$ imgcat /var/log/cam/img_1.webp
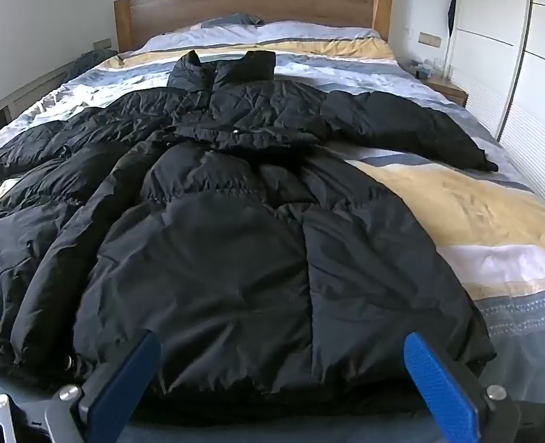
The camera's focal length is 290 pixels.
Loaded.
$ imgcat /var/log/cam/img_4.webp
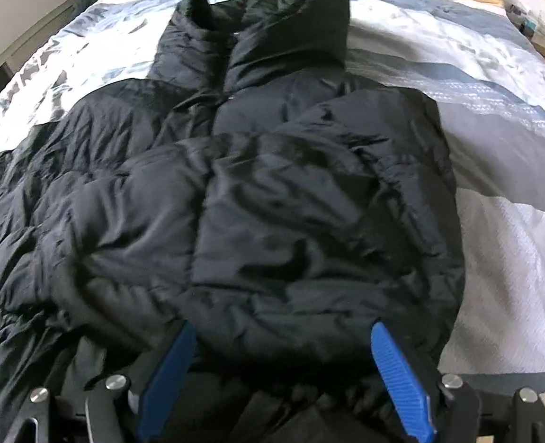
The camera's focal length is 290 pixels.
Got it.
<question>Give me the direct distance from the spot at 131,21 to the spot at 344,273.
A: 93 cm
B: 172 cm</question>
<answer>A</answer>
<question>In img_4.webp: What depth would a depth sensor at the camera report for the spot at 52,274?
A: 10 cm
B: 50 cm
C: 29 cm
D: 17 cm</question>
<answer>D</answer>
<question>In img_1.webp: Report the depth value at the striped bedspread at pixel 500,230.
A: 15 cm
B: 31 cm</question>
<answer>B</answer>
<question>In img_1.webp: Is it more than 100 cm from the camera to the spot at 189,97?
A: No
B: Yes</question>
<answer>A</answer>
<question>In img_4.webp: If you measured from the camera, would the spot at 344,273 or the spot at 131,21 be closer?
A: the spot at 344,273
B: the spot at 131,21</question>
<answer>A</answer>
